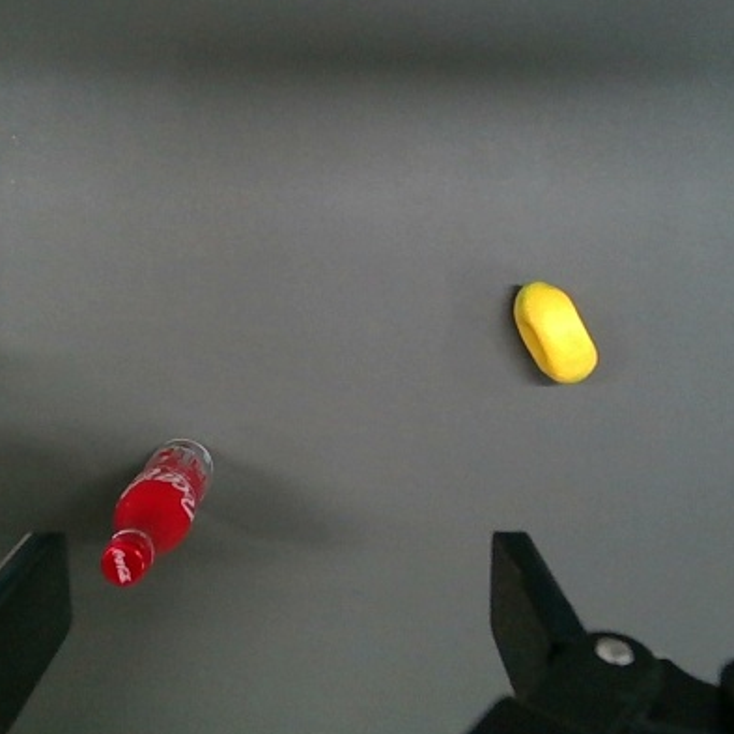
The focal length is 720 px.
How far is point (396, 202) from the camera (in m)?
0.597
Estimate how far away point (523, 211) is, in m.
0.599
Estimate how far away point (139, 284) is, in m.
0.600
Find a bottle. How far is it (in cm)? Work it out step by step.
Position in the image: (155, 505)
Edges: (125, 489), (185, 535)
Apparent span = √((185 - 125)² + (535 - 489)²) = 76 px
Real span ≈ 5.1 cm
Distance from the camera = focal length × real span / apparent span = 720 × 5.1 / 76 = 48.3 cm
